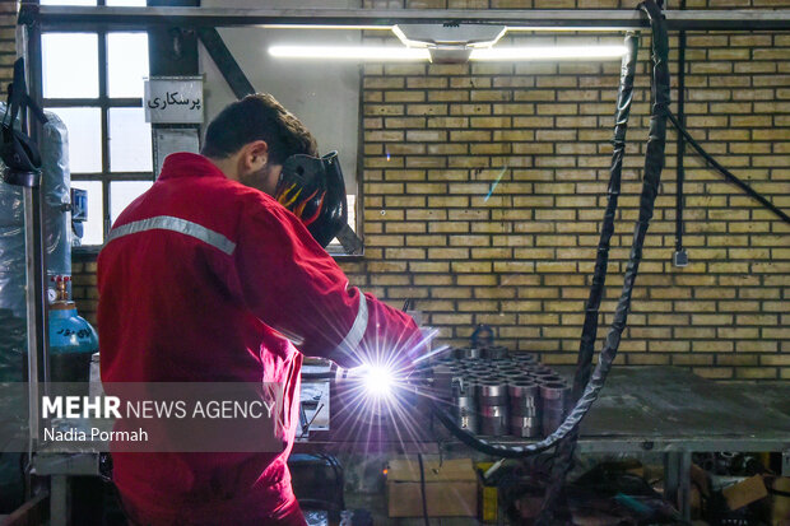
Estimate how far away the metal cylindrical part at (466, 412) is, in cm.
241.8
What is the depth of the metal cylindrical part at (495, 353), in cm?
333.0
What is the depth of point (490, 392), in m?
2.381
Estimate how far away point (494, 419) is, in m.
2.395
